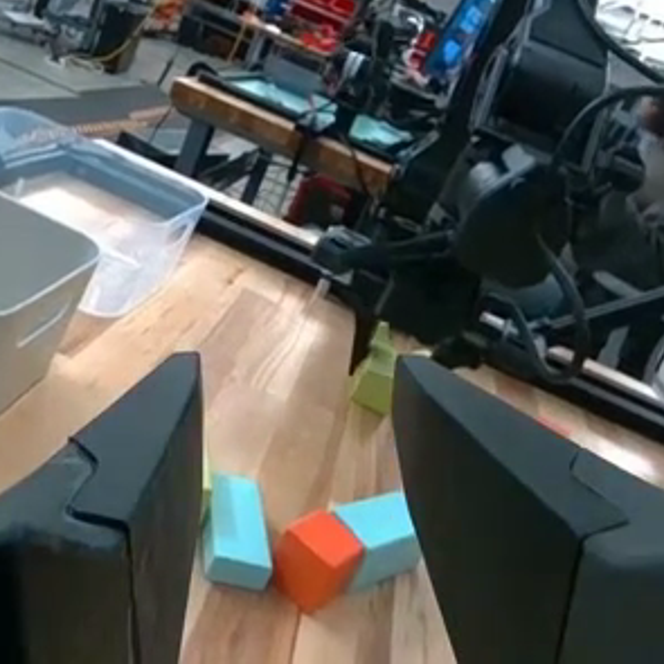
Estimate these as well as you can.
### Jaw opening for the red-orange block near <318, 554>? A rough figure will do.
~4 centimeters

